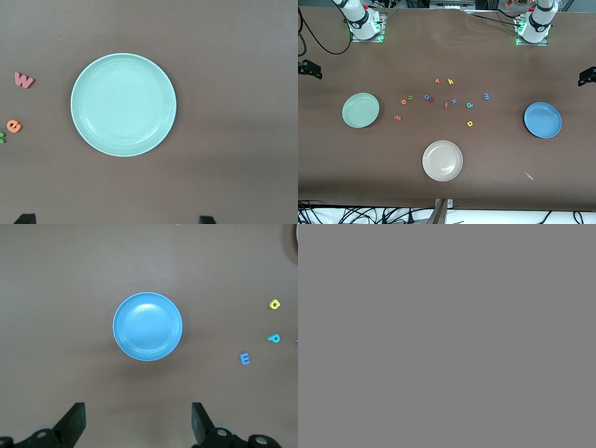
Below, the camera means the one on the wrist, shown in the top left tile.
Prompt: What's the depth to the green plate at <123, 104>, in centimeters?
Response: 53.9

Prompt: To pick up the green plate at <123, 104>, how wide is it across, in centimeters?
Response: 20.0

